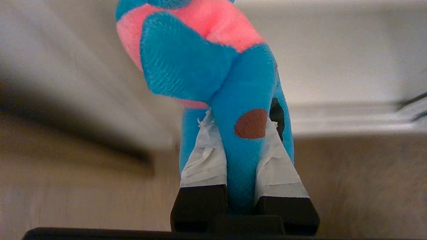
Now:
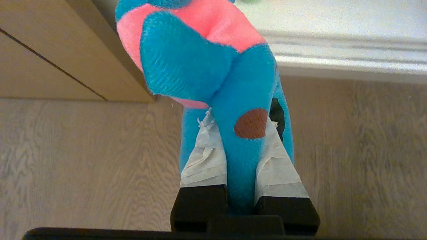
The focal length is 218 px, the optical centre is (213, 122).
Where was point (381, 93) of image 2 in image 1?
[353, 148]
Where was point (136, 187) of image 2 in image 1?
out of view
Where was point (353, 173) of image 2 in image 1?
[339, 228]
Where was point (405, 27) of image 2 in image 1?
[364, 92]
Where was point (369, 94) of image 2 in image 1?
[343, 151]
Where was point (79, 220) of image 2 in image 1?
out of view
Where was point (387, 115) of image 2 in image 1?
[361, 168]
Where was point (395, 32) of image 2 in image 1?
[356, 97]
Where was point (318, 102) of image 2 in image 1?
[300, 164]
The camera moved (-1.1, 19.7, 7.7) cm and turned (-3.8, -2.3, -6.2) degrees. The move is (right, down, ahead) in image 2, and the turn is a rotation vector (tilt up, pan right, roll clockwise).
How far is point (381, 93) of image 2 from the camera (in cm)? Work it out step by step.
Same point in image 1: (353, 148)
Lens distortion: small
With the camera's turn undone = (353, 148) rotated by (3.8, 2.3, 6.2) degrees = (362, 150)
Shift in y = 150 − 93 = 57 px
Pixels from centre = 150 − 122 = 28 px
Depth = (focal length × move down − pixels from centre × move ahead) / shift = (218 × 19.7 − 28 × 7.7) / 57 = (4294.6 − 215.6) / 57 = 4079 / 57 = 71.6 cm
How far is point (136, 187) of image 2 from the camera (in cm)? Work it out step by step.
Same point in image 1: out of view, so can't triangulate
Estimated depth ≈ 65.6 cm
